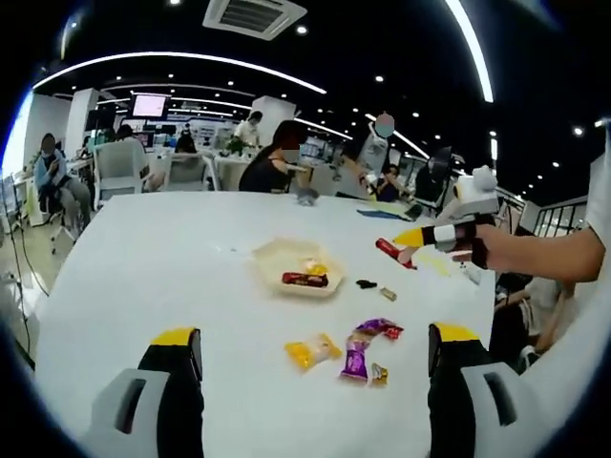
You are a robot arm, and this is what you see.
[INFO] range to the dark red packet located at x=306, y=279: 41.3 cm
[INFO] range to the point at x=311, y=226: 75.7 cm
[INFO] range to the yellow packet located at x=312, y=353: 24.7 cm
[INFO] range to the purple packet located at x=365, y=343: 28.2 cm
[INFO] range to the small gold sweet located at x=389, y=294: 44.2 cm
[INFO] range to the point at x=189, y=90: 389.5 cm
[INFO] estimated depth of the point at x=175, y=138: 466.2 cm
[INFO] extra camera distance the point at x=325, y=150 compared to the point at x=226, y=326: 509.1 cm
